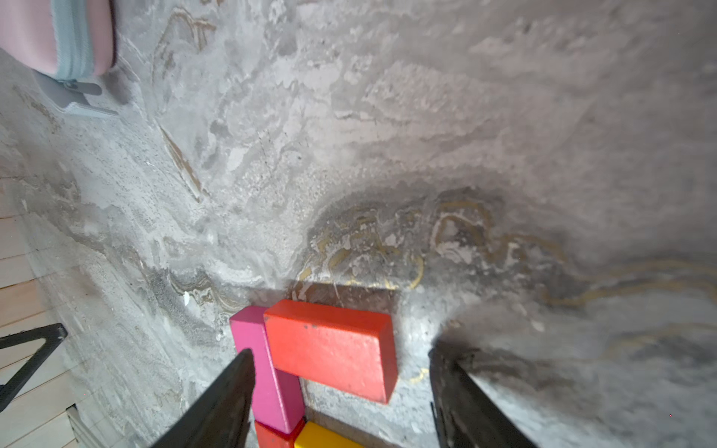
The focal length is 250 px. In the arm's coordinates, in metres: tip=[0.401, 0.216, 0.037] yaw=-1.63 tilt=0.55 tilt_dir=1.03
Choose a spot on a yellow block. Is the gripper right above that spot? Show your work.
Yellow block: at (314, 433)
Going straight down, the gripper lands at: (352, 355)
Offset right in the picture ≈ -0.029 m
Offset up in the picture ≈ -0.069 m
Picture right, in the arm's axes = (cos(yaw), sin(yaw)) = (cos(-1.63), sin(-1.63)) = (-0.059, -0.998)
Picture up, in the arm's axes = (-sin(yaw), cos(yaw)) = (0.998, -0.059)
Move = offset right · picture right + offset up · picture up = -0.029 · (-0.059, -0.998) + (-0.069) · (0.998, -0.059) = (-0.067, 0.033) m
New position = tip + move = (0.401, 0.216) + (-0.067, 0.033) = (0.334, 0.249) m
Distance to move = √((-0.067)² + 0.033²) = 0.075 m
Lined up (within 0.02 m)? 0.075 ≥ 0.02, so no
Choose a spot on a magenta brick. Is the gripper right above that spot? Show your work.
Magenta brick: at (277, 400)
Going straight down, the gripper lands at: (352, 355)
Offset right in the picture ≈ -0.044 m
Offset up in the picture ≈ -0.046 m
Picture right, in the arm's axes = (cos(yaw), sin(yaw)) = (cos(-1.63), sin(-1.63)) = (-0.059, -0.998)
Picture up, in the arm's axes = (-sin(yaw), cos(yaw)) = (0.998, -0.059)
Move = offset right · picture right + offset up · picture up = -0.044 · (-0.059, -0.998) + (-0.046) · (0.998, -0.059) = (-0.043, 0.047) m
New position = tip + move = (0.401, 0.216) + (-0.043, 0.047) = (0.358, 0.263) m
Distance to move = √((-0.043)² + 0.047²) = 0.064 m
Lined up (within 0.02 m)? 0.064 ≥ 0.02, so no
